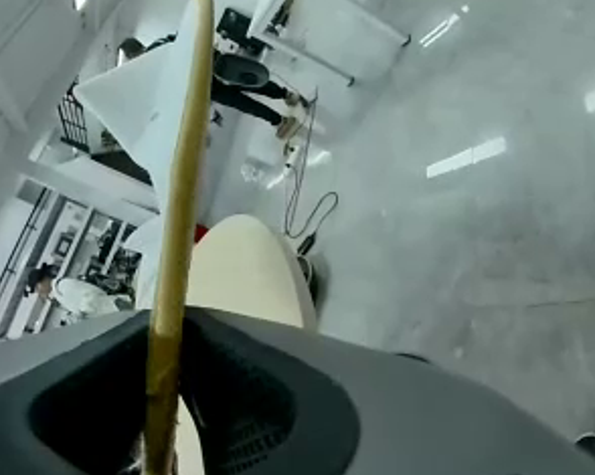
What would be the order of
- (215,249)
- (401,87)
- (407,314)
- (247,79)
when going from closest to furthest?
(215,249)
(407,314)
(401,87)
(247,79)

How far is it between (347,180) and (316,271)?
529mm

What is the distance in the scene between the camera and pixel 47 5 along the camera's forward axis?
1.976 m

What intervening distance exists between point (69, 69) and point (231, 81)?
3.067 meters

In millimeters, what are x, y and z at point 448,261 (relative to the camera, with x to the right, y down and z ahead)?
(530, 97, 1151)

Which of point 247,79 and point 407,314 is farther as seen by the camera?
point 247,79

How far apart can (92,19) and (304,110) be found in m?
3.607

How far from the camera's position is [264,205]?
269.4 cm

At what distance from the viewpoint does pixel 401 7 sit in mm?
1701

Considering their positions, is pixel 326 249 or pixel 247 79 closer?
pixel 326 249

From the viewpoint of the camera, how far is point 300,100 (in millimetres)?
2596

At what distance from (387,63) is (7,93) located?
344.9cm

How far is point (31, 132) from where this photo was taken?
2.786m

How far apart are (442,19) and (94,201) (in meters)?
3.886

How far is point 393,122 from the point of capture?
1.596m

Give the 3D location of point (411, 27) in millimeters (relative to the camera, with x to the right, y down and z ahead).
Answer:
(754, -1135, 1604)

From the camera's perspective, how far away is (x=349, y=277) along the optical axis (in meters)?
1.552

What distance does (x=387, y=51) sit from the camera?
1764 mm

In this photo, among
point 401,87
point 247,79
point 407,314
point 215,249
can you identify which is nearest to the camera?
point 215,249

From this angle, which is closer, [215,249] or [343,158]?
[215,249]

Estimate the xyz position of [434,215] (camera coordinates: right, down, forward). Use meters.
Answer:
(0.532, -0.070, 1.263)

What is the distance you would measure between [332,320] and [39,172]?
378.2 centimetres

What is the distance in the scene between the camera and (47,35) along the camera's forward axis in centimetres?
231.1
